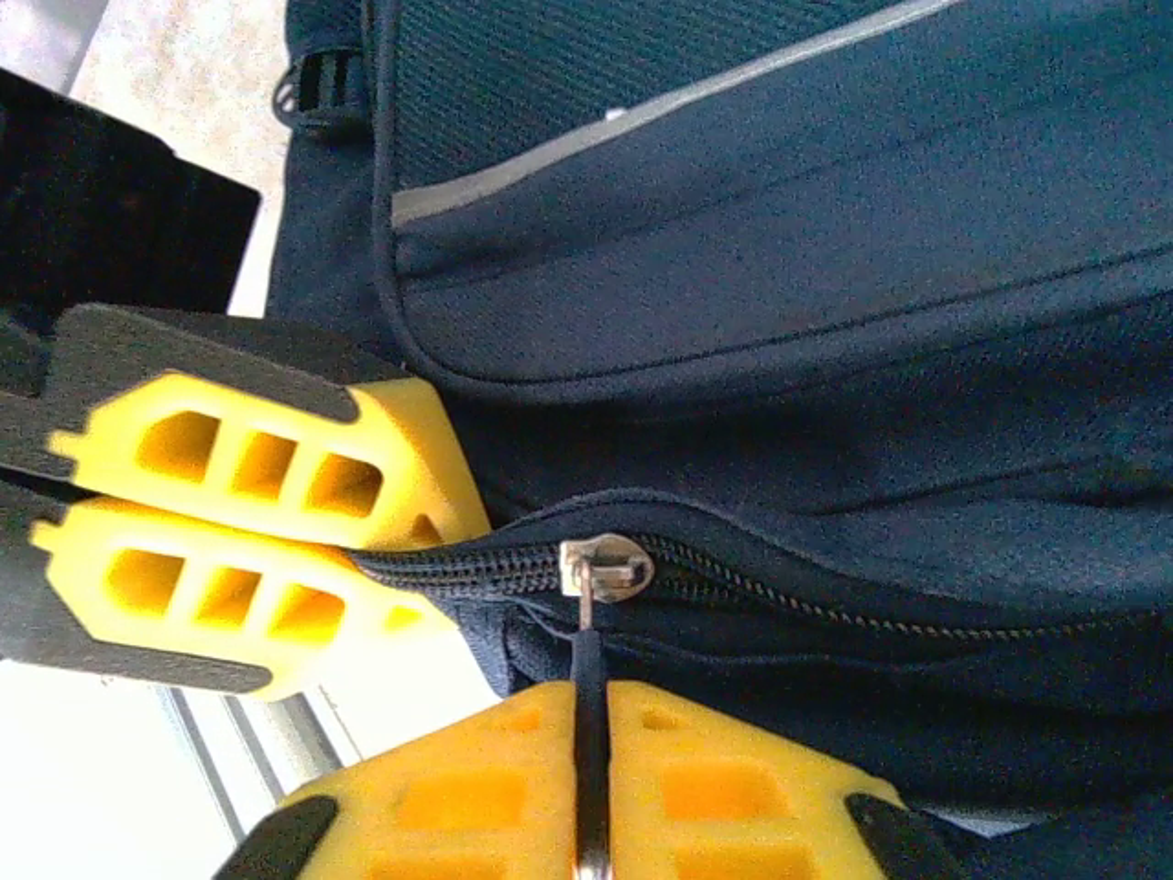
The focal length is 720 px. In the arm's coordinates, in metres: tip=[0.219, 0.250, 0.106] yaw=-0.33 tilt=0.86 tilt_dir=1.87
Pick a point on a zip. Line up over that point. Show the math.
Zip: at (686, 576)
Going straight down, the gripper lands at: (684, 698)
Error right in the picture ≈ 0.007 m
Error up in the picture ≈ 0.018 m
Picture right, in the arm's axes = (cos(yaw), sin(yaw)) = (cos(-0.33), sin(-0.33)) = (0.946, -0.324)
Picture up, in the arm's axes = (-sin(yaw), cos(yaw)) = (0.324, 0.946)
Move = error right · picture right + error up · picture up = 0.007 · (0.946, -0.324) + 0.018 · (0.324, 0.946) = (0.012, 0.015) m
Goal = tip + move = (0.219, 0.250) + (0.012, 0.015) = (0.231, 0.265) m
Length of the move = √(0.012² + 0.015²) = 0.019 m
Lined up already (within 0.02 m)? 0.019 < 0.02, so yes
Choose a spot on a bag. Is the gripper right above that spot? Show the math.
Bag: at (776, 294)
Going straight down, the gripper lands at: (684, 698)
Error right in the picture ≈ 0.017 m
Error up in the picture ≈ 0.067 m
Picture right, in the arm's axes = (cos(yaw), sin(yaw)) = (cos(-0.33), sin(-0.33)) = (0.946, -0.324)
Picture up, in the arm's axes = (-sin(yaw), cos(yaw)) = (0.324, 0.946)
Move = error right · picture right + error up · picture up = 0.017 · (0.946, -0.324) + 0.067 · (0.324, 0.946) = (0.038, 0.058) m
Goal = tip + move = (0.219, 0.250) + (0.038, 0.058) = (0.257, 0.308) m
Length of the move = √(0.038² + 0.058²) = 0.069 m
Lined up (within 0.02 m)? 0.069 ≥ 0.02, so no
